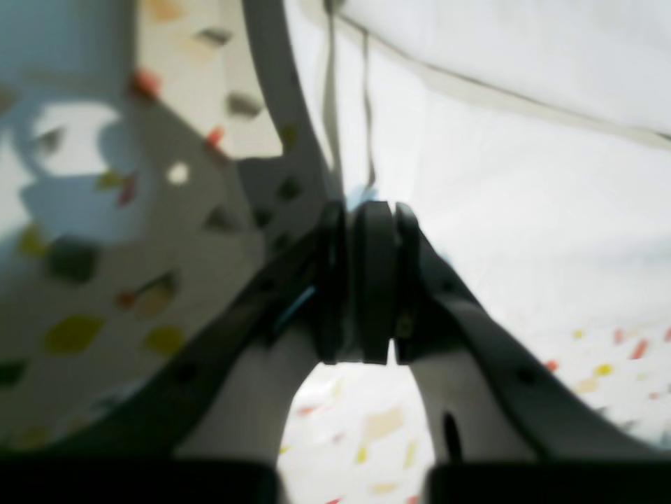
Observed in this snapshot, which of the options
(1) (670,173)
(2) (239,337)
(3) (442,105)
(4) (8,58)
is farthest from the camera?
(1) (670,173)

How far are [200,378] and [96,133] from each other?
3.45 inches

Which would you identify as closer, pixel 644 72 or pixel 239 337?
pixel 239 337

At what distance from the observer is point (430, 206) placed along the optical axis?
0.140 meters

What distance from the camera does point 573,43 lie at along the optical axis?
0.150 metres

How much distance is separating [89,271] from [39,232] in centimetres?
1.6

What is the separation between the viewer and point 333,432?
147mm

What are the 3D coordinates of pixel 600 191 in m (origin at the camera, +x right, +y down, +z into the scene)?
(0.122, -0.028, 0.166)

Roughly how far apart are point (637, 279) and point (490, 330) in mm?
167

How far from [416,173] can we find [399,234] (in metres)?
0.046

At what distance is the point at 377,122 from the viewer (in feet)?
0.423

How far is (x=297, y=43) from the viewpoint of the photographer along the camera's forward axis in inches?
4.85

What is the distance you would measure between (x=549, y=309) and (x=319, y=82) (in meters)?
0.140

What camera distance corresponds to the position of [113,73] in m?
0.112

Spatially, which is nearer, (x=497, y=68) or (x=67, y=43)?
(x=67, y=43)

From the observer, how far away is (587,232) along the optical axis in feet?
0.550

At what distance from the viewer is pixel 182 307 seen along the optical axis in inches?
4.99

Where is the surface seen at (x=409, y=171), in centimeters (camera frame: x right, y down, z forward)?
(2.7, -2.9, 13.5)

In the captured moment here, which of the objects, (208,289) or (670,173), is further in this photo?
(670,173)

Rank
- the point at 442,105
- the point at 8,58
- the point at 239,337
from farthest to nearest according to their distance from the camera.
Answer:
the point at 442,105
the point at 8,58
the point at 239,337

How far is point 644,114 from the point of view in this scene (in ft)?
0.544

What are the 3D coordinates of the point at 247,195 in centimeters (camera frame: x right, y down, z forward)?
(-2.8, -1.8, 12.7)
